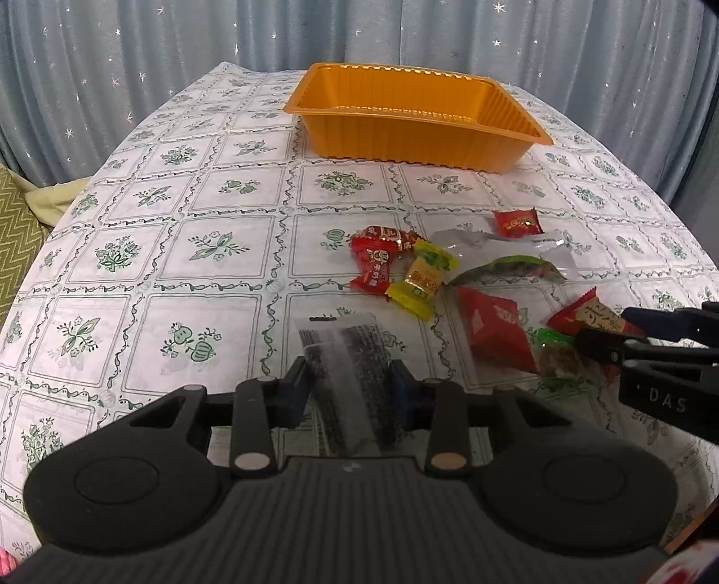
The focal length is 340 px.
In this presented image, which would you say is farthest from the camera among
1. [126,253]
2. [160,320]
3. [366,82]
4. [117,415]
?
[366,82]

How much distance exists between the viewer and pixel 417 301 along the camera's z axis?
0.203m

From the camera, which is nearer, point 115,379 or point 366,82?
point 115,379

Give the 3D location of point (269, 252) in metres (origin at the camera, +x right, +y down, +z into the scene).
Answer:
(-0.060, -0.024, 0.242)

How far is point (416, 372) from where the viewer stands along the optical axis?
18.0 centimetres

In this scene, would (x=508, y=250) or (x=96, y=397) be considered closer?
(x=96, y=397)

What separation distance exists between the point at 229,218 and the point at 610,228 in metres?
0.389

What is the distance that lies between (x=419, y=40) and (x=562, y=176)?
555mm

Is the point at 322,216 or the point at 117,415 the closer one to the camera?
the point at 117,415

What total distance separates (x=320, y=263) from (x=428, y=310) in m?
0.083

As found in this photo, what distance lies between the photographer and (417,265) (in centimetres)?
20.7

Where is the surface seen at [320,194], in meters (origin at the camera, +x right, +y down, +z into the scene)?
(-0.027, -0.081, 0.294)

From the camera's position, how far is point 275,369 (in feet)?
0.588

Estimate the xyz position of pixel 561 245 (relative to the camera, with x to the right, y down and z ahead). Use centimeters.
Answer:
(16.1, -3.0, 22.0)

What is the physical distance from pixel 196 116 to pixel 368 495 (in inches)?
21.53

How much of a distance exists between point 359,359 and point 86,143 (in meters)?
1.117

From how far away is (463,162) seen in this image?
12.89 inches

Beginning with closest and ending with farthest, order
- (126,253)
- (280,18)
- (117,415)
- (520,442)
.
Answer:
(520,442) → (117,415) → (126,253) → (280,18)

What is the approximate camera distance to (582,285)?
22.6 centimetres

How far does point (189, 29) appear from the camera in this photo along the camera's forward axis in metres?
0.567

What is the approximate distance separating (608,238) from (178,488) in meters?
0.384

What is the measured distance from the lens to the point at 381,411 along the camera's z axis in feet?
0.444

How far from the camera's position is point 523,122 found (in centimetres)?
31.9
